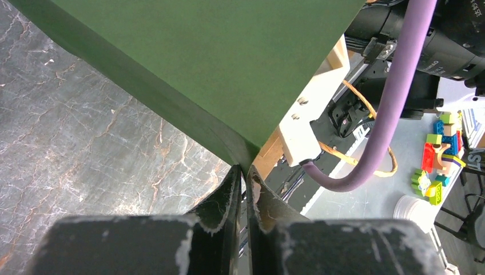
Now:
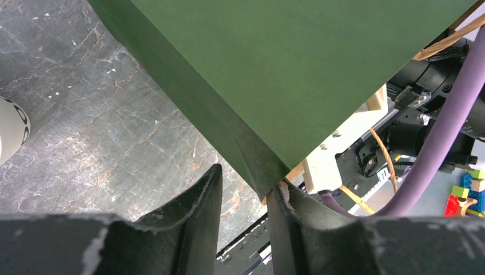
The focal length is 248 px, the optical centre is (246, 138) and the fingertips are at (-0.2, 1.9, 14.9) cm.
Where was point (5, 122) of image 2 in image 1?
out of view
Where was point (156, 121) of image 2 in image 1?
[112, 110]
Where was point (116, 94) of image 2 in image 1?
[61, 87]
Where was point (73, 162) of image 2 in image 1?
[26, 167]
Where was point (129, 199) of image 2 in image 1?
[99, 196]
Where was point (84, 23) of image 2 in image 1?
[4, 10]
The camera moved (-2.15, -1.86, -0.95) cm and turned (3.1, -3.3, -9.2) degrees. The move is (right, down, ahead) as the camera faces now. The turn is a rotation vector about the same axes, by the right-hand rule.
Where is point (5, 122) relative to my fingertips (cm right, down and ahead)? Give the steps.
Same point in image 1: out of view, so can't triangulate
Depth ≈ 18.3 cm
Right of the camera ≈ -18.0 cm
Down from the camera ≈ -1.2 cm
From the fingertips = (right, down, depth) - fingertips = (-18.0, -1.2, 18.3) - (-0.2, 1.9, 14.9) = (-17.8, -3.1, 3.4) cm
Would the fingertips close on that exact spot? no
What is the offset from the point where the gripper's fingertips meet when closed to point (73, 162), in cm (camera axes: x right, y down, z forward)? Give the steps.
Same point in image 1: (26, 167)
Lens distortion: small
With the camera's turn undone = (26, 167) rotated by (-3.1, 3.3, 9.2) degrees = (47, 146)
Disparity in x = 47 - 73 = -26 px
Pixels from centre = 47 - 246 = -199 px
Depth = (focal length × move right - pixels from centre × move ahead) / disparity = (248 × (-2.15) - (-199) × (-0.95)) / (-26) = (-533.2 - 189.05) / (-26) = -722.25 / (-26) = 27.8 cm
Right of the camera ≈ -19.6 cm
Down from the camera ≈ 2.7 cm
From the fingertips = (right, down, depth) - fingertips = (-19.6, 2.7, 27.8) - (-0.2, 1.9, 14.9) = (-19.4, 0.8, 12.9) cm
Would the fingertips close on that exact spot? no
